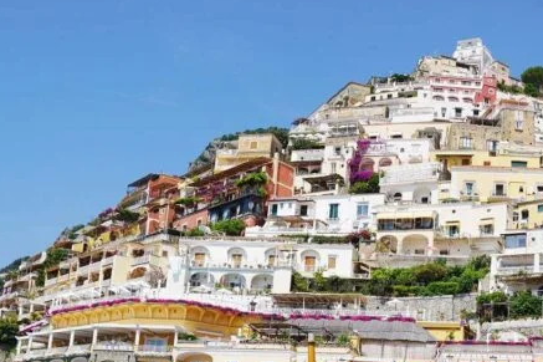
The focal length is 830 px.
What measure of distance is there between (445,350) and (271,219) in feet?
103

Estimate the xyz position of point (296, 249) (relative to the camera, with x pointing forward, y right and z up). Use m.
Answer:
(66.00, 2.02, -5.45)

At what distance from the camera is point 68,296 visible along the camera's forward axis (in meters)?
70.1

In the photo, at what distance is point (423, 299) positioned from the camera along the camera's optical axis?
57.6 m

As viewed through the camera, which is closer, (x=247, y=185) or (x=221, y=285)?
(x=221, y=285)

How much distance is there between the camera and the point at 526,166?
242 ft

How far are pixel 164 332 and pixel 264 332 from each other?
24.2 ft

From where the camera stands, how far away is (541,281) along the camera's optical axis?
55.8 m

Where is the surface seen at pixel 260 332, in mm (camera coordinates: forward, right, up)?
(53525, -694, -9793)

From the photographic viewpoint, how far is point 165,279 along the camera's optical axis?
6978cm

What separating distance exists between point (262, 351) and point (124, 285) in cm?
1965

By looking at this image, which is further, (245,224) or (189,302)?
(245,224)

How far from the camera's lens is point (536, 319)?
5138cm

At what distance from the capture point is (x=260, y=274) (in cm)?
6472

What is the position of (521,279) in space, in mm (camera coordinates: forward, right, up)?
(56114, 17426, -6825)

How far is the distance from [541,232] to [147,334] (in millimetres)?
28736

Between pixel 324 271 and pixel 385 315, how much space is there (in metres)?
10.3

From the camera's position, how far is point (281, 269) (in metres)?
64.1

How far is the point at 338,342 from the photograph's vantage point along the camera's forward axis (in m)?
48.1

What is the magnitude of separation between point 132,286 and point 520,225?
29.9 meters
